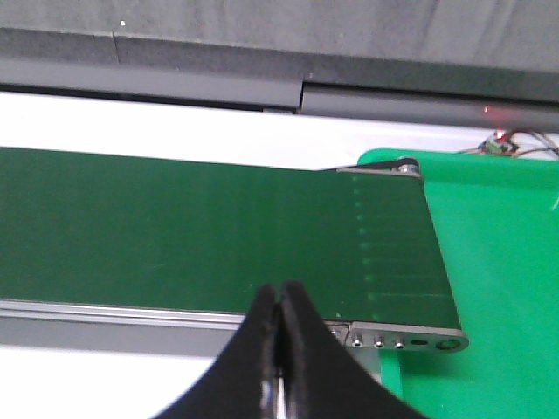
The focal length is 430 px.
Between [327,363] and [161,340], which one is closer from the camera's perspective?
[327,363]

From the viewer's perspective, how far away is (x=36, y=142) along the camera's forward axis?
0.486 m

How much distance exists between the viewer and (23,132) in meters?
0.496

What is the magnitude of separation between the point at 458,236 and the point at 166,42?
0.377m

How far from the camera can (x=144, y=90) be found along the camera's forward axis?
0.550m

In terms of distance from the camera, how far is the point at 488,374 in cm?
33.8

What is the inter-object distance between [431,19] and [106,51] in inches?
16.24

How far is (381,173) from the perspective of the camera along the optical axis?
39.0cm

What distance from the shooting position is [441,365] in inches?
13.41

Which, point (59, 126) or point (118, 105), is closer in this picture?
point (59, 126)

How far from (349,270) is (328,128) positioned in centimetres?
27.1

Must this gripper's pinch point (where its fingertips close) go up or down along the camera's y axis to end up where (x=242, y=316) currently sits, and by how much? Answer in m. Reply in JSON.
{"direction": "down", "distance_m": 0.046}

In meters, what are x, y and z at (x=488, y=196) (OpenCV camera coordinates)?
(0.232, -0.003, 0.474)

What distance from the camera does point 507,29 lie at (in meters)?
0.572

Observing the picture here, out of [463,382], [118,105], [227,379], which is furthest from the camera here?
[118,105]

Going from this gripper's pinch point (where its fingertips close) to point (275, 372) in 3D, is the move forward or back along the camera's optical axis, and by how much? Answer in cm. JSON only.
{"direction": "back", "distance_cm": 3.9}

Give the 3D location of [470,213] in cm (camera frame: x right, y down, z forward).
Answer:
(20.4, 1.5, 45.7)

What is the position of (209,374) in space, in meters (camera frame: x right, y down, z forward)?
(-0.011, 0.030, 0.073)

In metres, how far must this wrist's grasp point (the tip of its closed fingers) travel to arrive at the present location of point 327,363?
0.042

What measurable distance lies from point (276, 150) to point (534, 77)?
0.309 metres

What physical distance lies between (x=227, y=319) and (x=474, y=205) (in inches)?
12.23

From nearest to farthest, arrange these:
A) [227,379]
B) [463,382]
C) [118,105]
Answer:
[227,379] < [463,382] < [118,105]

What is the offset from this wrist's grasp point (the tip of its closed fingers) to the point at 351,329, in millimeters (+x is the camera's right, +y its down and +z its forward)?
(47, 55, 171)

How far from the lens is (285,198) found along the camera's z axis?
14.18 inches

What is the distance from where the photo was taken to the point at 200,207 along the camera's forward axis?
34.8cm

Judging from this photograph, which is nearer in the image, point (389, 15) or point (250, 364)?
point (250, 364)

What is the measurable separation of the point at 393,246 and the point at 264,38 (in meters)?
0.299
